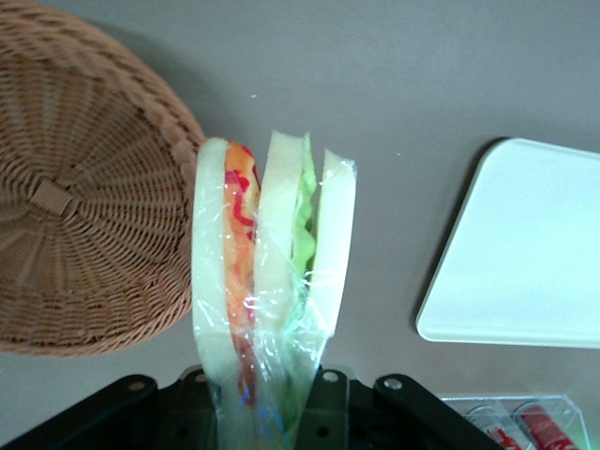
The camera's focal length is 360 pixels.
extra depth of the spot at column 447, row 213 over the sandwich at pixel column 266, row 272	29.5cm
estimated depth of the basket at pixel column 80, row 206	31.8cm
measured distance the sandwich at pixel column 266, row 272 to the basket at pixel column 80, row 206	28.4cm
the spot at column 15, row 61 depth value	26.7cm
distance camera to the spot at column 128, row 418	10.1cm
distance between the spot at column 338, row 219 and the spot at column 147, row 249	28.7cm
